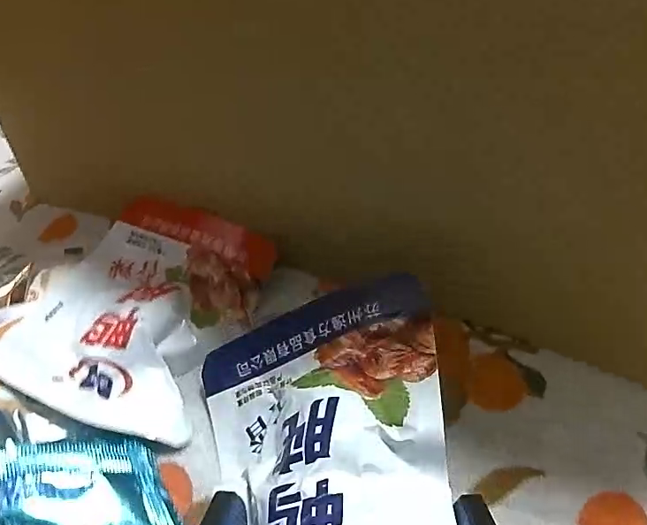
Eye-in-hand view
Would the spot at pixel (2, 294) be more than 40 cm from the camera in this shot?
No.
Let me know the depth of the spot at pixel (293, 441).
About 11.6 cm.
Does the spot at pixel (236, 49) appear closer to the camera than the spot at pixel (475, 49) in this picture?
No.
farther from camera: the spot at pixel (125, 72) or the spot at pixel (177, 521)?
The spot at pixel (125, 72).
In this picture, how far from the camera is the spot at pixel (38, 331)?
About 15.0 cm.
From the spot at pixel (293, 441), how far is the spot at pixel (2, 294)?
About 12.4 cm.
